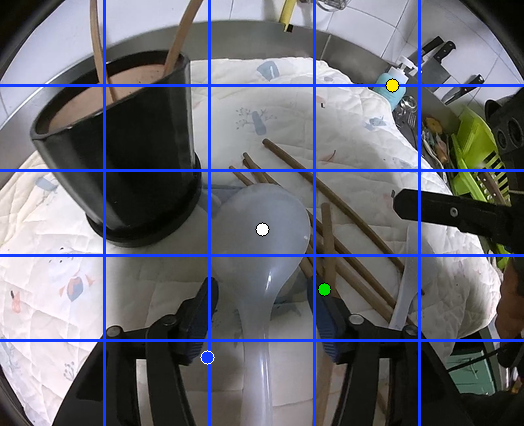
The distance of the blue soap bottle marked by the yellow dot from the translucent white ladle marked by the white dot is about 448 millimetres.
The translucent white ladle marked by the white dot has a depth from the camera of 121 millimetres.
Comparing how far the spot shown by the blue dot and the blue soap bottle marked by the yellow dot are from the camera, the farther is the blue soap bottle marked by the yellow dot.
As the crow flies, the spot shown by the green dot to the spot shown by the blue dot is 88 millimetres.
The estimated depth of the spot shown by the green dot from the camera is 102 millimetres.
